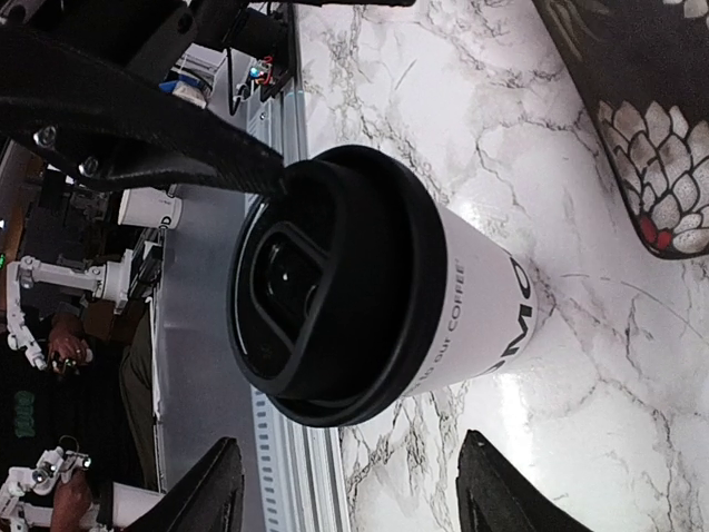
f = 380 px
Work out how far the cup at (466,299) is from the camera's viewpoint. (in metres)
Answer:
0.104 m
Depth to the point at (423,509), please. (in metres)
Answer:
0.189 m
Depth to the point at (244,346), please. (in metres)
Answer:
0.114 m
